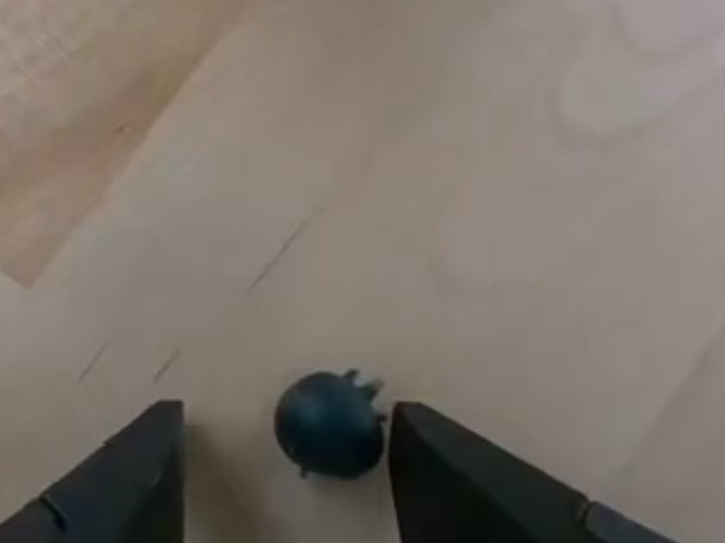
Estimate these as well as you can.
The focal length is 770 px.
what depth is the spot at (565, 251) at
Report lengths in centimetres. about 12 centimetres
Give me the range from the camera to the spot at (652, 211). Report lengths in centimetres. about 13 centimetres
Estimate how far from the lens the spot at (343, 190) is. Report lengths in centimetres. about 12 centimetres
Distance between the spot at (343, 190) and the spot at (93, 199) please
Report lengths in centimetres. about 4 centimetres
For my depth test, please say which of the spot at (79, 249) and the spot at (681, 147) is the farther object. the spot at (681, 147)
